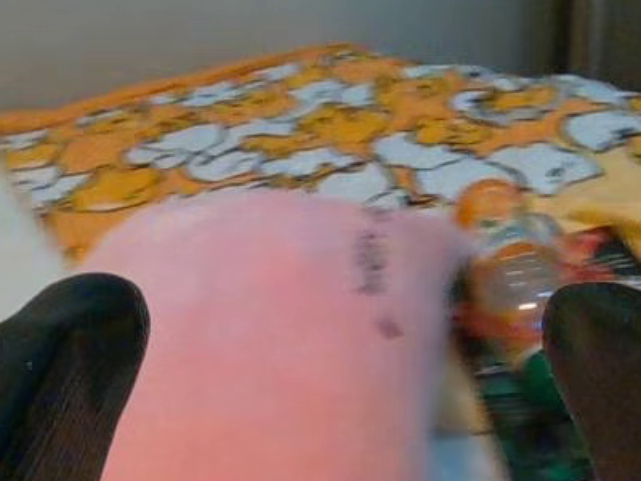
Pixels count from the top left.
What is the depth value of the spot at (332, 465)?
21.9 centimeters.
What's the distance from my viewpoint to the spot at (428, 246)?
36.7 centimeters.
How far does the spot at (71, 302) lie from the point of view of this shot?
8.3 centimeters.
